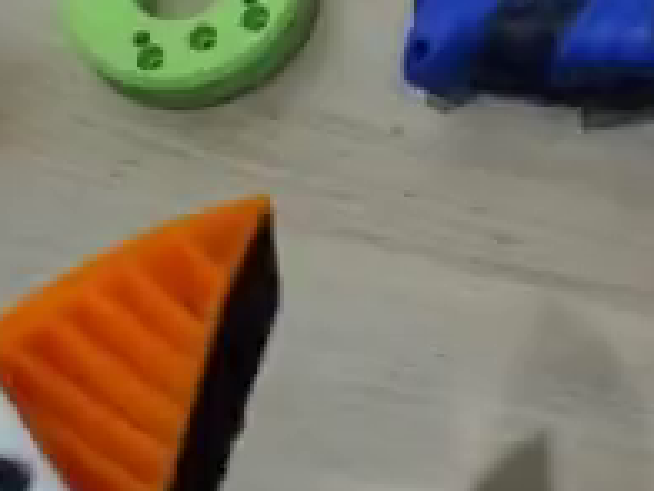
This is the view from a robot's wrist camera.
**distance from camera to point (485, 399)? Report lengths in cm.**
39.1 centimetres.

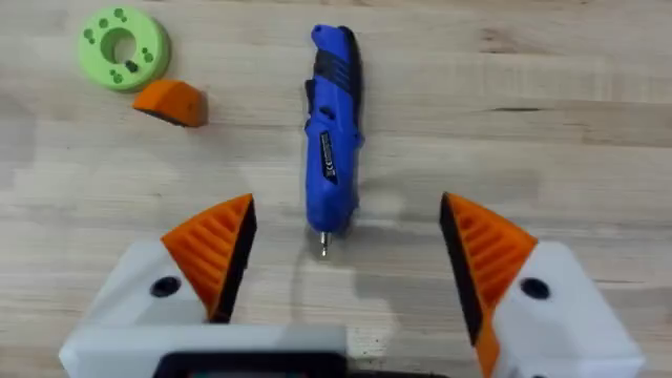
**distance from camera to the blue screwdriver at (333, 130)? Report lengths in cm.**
36.4 centimetres.

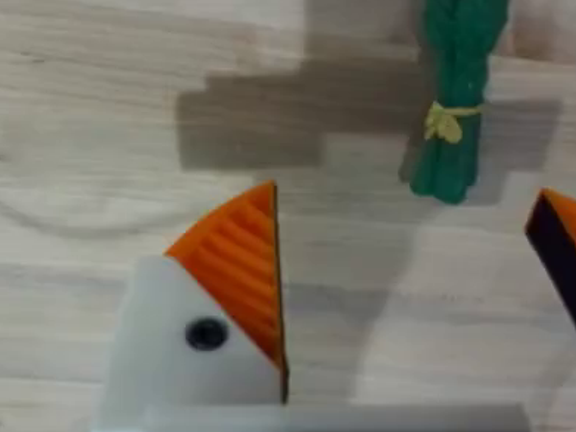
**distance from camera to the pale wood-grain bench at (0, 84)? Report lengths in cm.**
23.6 centimetres.

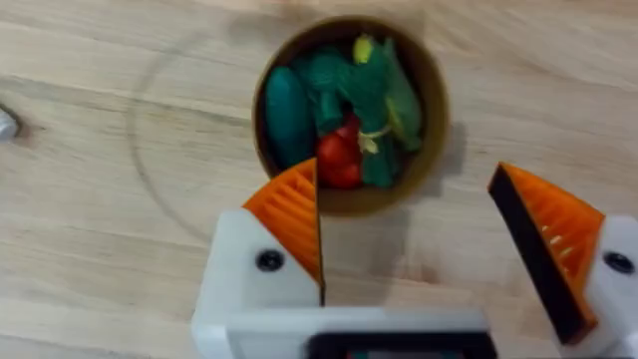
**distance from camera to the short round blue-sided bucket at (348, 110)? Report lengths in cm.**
29.6 centimetres.

